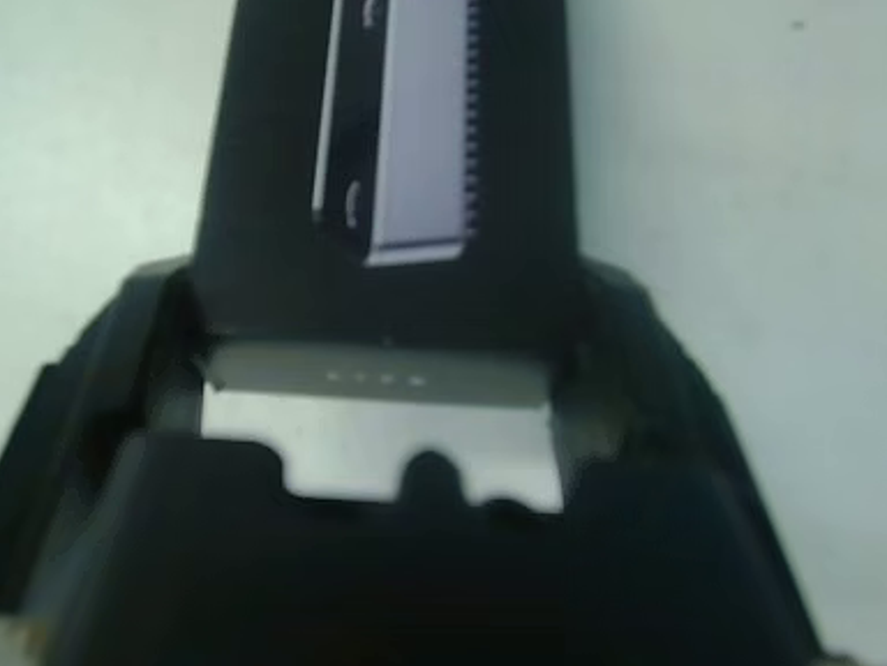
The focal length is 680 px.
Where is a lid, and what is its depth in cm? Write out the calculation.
Pixel: (396, 114)
Endpoints: (226, 59), (567, 82)
Size in the image = sqrt((567 - 226)**2 + (82 - 59)**2) = 342 px
Actual size ~ 5.2 cm
Depth = focal length * actual size / size in the image = 680 * 5.2 / 342 = 10.3 cm
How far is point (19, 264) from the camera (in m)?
0.17
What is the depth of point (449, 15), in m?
0.11
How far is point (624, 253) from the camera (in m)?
0.17
